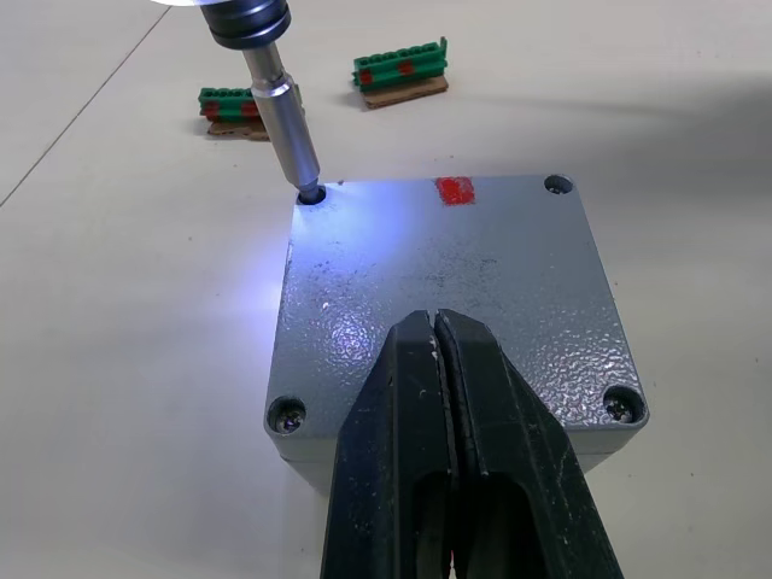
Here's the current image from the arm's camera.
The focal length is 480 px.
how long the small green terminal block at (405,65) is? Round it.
5 centimeters.

